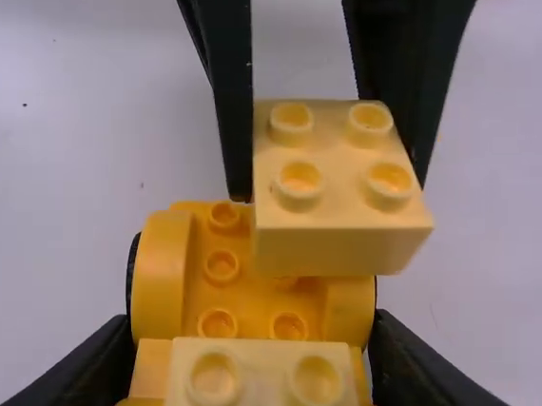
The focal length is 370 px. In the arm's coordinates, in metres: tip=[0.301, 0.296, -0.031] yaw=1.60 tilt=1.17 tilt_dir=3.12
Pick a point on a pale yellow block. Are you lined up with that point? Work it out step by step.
Pale yellow block: at (332, 238)
Spot straight below the gripper: (249, 335)
Gap right in the picture ≈ 0.011 m
Gap up in the picture ≈ 0.005 m
Picture right, in the arm's axes = (cos(yaw), sin(yaw)) = (cos(1.60), sin(1.60)) = (-0.029, 1.000)
Picture up, in the arm's axes = (-sin(yaw), cos(yaw)) = (-1.000, -0.029)
Move = gap right × picture right + gap up × picture up = 0.011 × (-0.029, 1.000) + 0.005 × (-1.000, -0.029) = (-0.005, 0.011) m
Target = tip + move = (0.301, 0.296) + (-0.005, 0.011) = (0.296, 0.307) m
Distance to move = √((-0.005)² + 0.011²) = 0.012 m
Lined up (within 0.02 m)? 0.012 < 0.02, so yes
